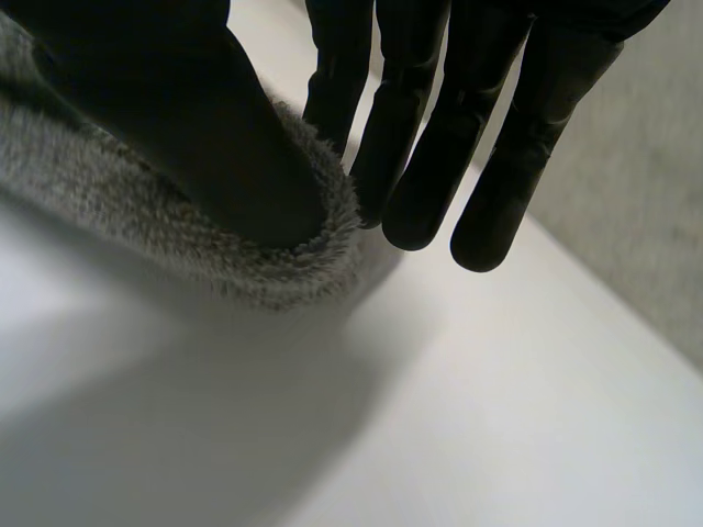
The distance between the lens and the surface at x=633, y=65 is 20.9 inches.
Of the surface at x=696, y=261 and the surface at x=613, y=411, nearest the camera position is the surface at x=613, y=411.
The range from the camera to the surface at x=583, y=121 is 22.4 inches.
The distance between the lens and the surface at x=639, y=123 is 21.2 inches.
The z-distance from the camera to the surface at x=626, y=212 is 22.2 inches.
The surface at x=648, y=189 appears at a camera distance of 21.5 inches.
